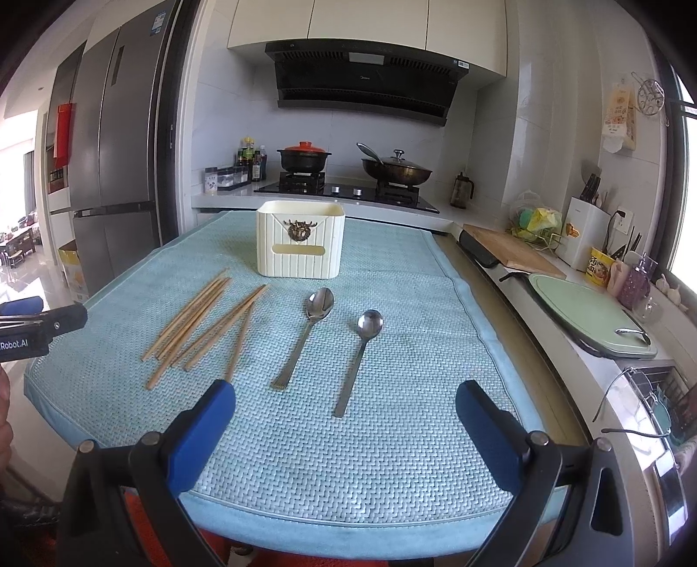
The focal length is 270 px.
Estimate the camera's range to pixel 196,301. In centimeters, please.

40.3

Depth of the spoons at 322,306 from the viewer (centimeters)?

41.0

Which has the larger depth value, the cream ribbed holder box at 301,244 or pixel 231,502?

cream ribbed holder box at 301,244

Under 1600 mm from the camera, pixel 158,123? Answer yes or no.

yes

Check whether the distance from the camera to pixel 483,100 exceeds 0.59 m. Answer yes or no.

yes

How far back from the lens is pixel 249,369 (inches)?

11.7

